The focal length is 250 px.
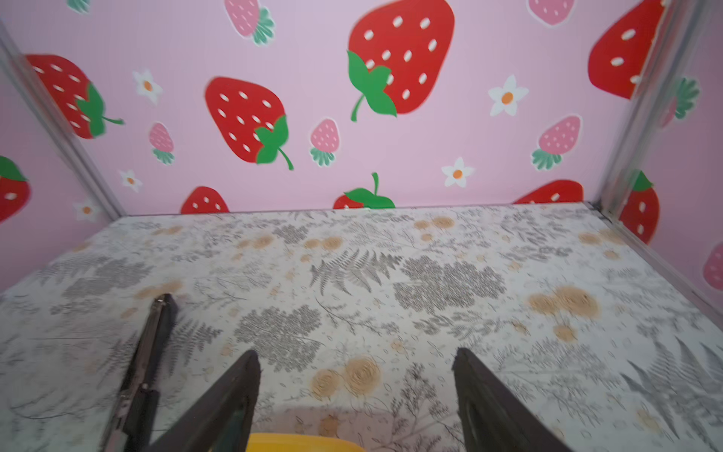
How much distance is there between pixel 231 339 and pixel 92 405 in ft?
0.50

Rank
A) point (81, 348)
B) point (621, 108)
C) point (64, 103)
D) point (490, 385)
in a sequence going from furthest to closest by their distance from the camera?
point (64, 103) > point (621, 108) > point (81, 348) > point (490, 385)

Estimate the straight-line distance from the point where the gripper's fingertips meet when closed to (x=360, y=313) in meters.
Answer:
0.26

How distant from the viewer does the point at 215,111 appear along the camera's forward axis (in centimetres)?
55.1

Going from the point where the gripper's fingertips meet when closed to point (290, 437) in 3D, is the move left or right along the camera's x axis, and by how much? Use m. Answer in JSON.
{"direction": "left", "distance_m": 0.048}

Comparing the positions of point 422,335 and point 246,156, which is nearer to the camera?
point 422,335

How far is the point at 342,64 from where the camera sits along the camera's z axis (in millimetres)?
466

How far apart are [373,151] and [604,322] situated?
428mm

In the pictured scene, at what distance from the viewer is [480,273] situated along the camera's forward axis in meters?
0.37

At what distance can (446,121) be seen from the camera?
48.3 cm

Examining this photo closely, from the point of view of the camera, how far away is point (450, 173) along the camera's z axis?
1.737ft

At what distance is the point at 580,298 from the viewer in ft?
1.05

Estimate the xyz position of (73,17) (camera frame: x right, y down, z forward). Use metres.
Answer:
(-0.559, -0.374, 0.498)

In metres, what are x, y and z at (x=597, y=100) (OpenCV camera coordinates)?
(0.405, -0.189, 0.426)

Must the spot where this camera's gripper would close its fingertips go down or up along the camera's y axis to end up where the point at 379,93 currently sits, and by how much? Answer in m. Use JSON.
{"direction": "up", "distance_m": 0.275}

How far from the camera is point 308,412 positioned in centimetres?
25.7

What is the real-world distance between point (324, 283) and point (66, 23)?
0.71 m

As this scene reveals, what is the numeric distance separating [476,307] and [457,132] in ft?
1.02

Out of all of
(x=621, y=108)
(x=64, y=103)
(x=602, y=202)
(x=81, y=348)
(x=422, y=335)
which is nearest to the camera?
(x=422, y=335)

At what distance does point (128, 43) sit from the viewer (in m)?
0.51

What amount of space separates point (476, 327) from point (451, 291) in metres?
0.06

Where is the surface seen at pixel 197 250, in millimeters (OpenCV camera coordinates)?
(-330, 60, 523)

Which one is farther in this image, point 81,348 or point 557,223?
point 557,223

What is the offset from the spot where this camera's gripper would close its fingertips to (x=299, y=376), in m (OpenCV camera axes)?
(-0.064, 0.116, 0.193)

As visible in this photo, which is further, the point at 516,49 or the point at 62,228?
the point at 62,228

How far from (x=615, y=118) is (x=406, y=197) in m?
0.38

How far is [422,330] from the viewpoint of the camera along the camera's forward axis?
314 millimetres
